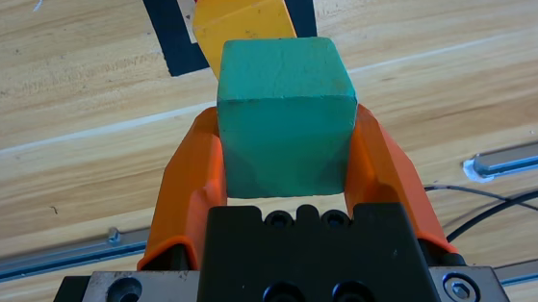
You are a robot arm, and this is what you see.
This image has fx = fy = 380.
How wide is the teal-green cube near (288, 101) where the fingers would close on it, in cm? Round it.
4cm
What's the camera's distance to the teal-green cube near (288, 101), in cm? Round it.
11cm
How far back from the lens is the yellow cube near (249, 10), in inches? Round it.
6in
